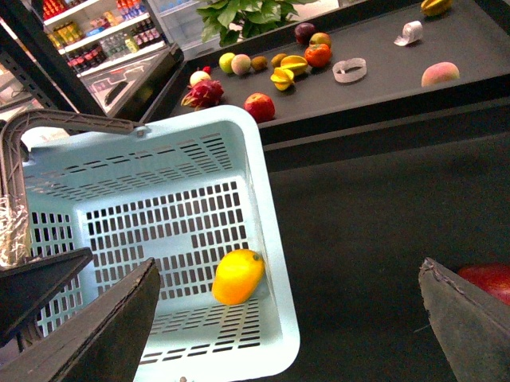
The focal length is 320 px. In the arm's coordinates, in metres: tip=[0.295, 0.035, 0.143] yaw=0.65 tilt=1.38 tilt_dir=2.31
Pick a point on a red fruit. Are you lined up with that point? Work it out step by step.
Red fruit: pixel (491, 278)
Where the gripper would land if it went straight down: below the image
Gap right in the image ~ 0.180 m
Gap up in the image ~ 0.176 m
Image right, in the arm's axes = (cos(yaw), sin(yaw)) = (cos(0.65), sin(0.65)) = (0.796, 0.605)
Image up, in the arm's axes = (-sin(yaw), cos(yaw)) = (-0.605, 0.796)
Move = gap right * image right + gap up * image up = 0.180 * (0.796, 0.605) + 0.176 * (-0.605, 0.796) = (0.037, 0.249) m
New position = tip + move = (0.295, 0.035) + (0.037, 0.249) = (0.332, 0.284) m
Length of the move = sqrt(0.037**2 + 0.249**2) = 0.252 m
Lined up (within 0.02 m)? 0.252 >= 0.02, so no
